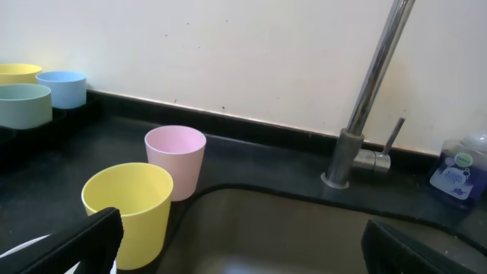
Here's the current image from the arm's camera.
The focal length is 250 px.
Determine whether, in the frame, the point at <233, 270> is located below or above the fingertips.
below

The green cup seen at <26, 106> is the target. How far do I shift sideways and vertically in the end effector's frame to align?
left by 12.3 in; down by 1.9 in

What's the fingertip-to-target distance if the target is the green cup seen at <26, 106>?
approximately 16.0 in

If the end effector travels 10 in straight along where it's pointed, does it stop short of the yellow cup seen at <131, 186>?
no

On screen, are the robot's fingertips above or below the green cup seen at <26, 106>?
below

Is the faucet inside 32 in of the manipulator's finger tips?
yes

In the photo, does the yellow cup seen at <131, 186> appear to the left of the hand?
yes

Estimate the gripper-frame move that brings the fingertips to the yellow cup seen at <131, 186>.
left by 4.7 in; down by 3.6 in; forward by 5.4 in

